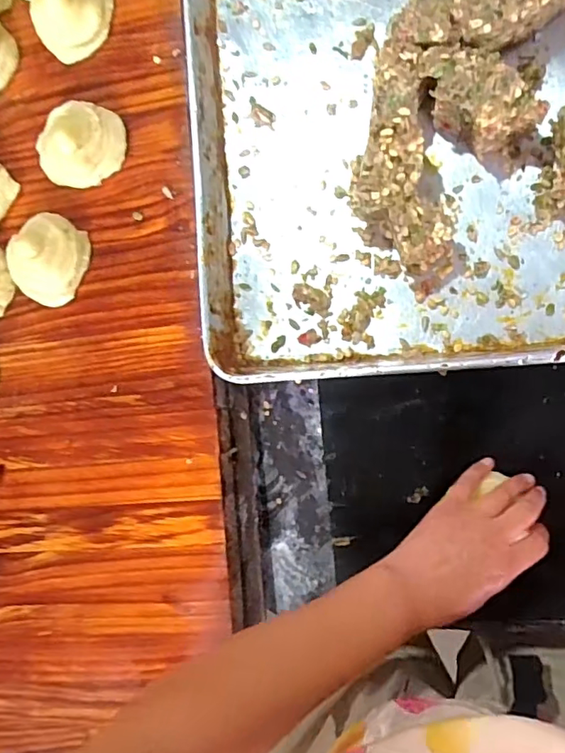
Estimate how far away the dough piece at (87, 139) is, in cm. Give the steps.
Endpoints: (35, 144), (127, 144)
Actual span ~ 8.9 cm
Span in the image = 127 - 35 = 92 px
Focal length ~ 540 px
Distance from the camera = focal length * actual span / span in the image = 540 * 8.9 / 92 = 52.2 cm
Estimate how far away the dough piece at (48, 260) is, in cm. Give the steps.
Endpoints: (48, 212), (48, 307)
Actual span ~ 9.3 cm
Span in the image = 307 - 212 = 95 px
Distance from the camera = focal length * actual span / span in the image = 540 * 9.3 / 95 = 52.9 cm
